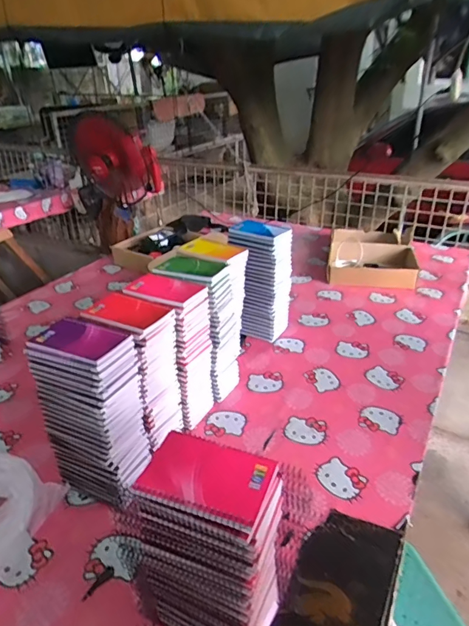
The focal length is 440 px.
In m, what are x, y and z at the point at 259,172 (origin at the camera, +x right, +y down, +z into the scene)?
(0.119, -0.678, 2.149)

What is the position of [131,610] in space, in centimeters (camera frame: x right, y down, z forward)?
(-13.9, 40.1, 59.8)

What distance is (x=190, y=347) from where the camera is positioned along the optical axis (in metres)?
0.818

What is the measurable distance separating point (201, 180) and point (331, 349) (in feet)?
4.892

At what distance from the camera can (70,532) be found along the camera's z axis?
706 mm

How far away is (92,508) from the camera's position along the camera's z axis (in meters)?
0.746

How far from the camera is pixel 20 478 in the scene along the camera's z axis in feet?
2.382

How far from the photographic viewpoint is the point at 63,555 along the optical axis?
67.1 cm

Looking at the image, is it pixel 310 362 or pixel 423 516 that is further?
pixel 423 516

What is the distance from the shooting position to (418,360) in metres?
1.127

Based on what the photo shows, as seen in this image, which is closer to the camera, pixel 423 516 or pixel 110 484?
pixel 110 484

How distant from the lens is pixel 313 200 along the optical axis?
212.8 centimetres

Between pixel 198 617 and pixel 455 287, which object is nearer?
pixel 198 617

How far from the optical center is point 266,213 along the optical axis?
2219mm

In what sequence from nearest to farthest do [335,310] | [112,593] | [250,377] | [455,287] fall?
1. [112,593]
2. [250,377]
3. [335,310]
4. [455,287]

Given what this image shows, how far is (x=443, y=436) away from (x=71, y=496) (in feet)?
6.546

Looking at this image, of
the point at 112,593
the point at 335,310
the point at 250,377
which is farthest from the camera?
the point at 335,310

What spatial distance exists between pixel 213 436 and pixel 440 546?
4.427 ft

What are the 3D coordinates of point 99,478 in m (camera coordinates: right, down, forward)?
(-0.218, 0.268, 0.718)

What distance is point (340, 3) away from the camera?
6.756ft

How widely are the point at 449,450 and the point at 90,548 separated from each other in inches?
77.15

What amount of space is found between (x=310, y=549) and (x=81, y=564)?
0.341 metres

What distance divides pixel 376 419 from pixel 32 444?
0.700m
